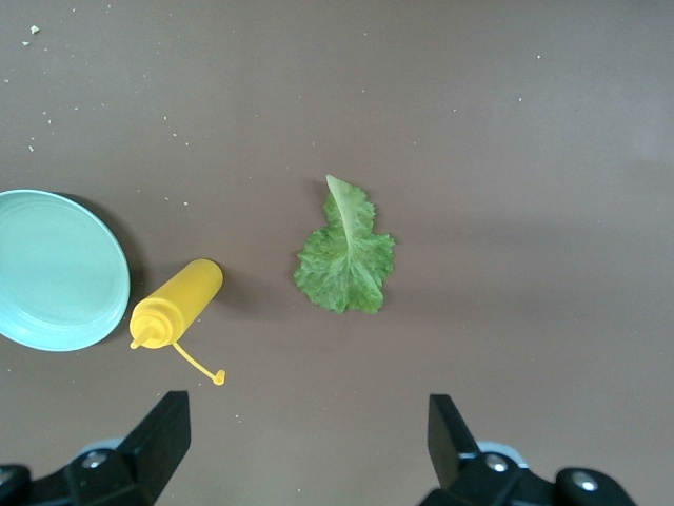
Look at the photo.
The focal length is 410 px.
What's the z-distance of the lettuce at [345, 258] from the camera in mm? -> roughly 473 millimeters
Taking 300 millimeters as the threshold, is the point at [162, 94] beyond it from the camera? True or false? -> true
what is distance between the point at [302, 268] and the lettuce at [345, 258]
Report lengths in mm. -> roughly 53 millimeters
What's the length of the vector from the point at [166, 237] to the point at [284, 172] in mm? -> roughly 163 millimeters
